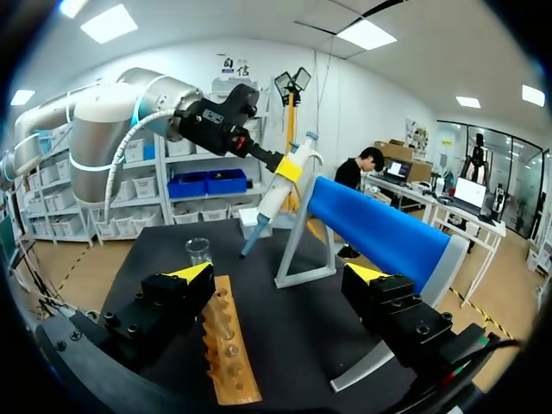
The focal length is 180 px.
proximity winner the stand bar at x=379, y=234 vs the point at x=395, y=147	stand bar at x=379, y=234
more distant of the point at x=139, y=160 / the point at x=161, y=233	point at x=139, y=160
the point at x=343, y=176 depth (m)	1.52
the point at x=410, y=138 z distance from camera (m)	3.21
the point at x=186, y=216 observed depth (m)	1.81
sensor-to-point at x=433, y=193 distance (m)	1.21
